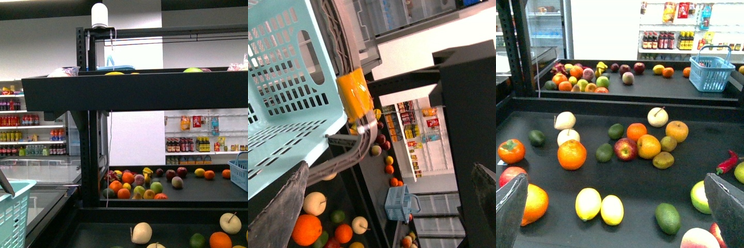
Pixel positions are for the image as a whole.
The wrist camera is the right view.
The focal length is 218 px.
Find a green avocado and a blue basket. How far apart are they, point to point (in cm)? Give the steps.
Green avocado: at (668, 218), depth: about 51.4 cm
Blue basket: at (711, 72), depth: about 128.2 cm
Difference across the image: about 76.0 cm
Depth difference = 128.2 - 51.4 = 76.8 cm
Distance = sqrt(difference across the image^2 + depth difference^2) = sqrt(76.0^2 + 76.8^2) = 108.0 cm
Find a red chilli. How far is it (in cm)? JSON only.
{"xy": [726, 163], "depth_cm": 69.9}
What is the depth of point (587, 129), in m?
0.954
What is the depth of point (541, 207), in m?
0.537
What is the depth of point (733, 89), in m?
1.243
